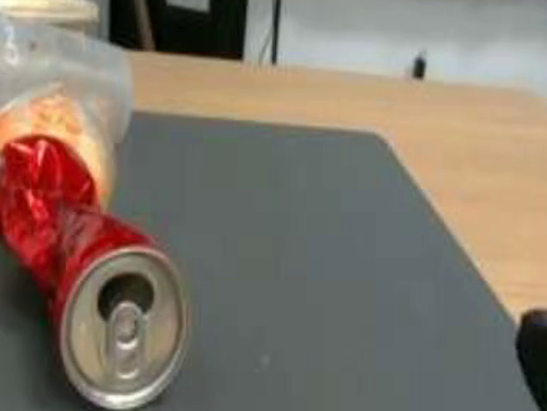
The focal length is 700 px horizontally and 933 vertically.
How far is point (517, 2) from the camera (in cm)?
279.5
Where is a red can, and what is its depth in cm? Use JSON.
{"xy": [113, 289], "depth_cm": 27.1}
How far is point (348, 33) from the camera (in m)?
2.85
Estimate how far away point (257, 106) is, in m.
0.70
